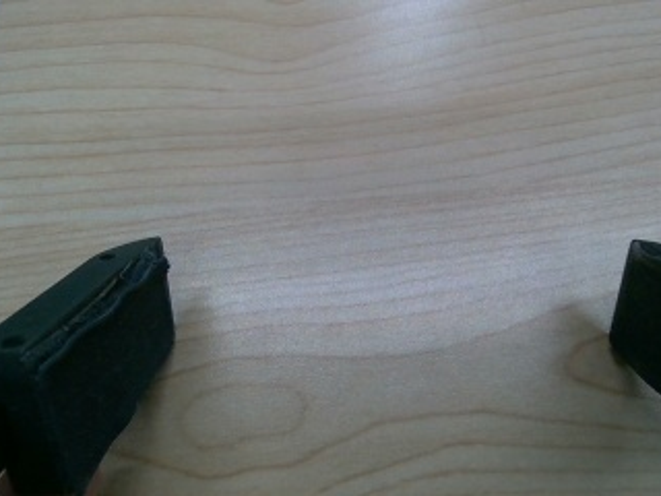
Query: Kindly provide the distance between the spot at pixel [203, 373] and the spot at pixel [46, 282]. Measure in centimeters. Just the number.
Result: 5.5
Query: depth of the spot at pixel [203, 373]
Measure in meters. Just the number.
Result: 0.119
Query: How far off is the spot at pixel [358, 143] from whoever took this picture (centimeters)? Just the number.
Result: 14.6
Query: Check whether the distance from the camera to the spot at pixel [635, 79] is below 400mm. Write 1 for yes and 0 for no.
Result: 1
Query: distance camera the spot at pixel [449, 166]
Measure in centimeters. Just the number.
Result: 14.0
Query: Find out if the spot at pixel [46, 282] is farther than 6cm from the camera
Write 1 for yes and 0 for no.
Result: 1
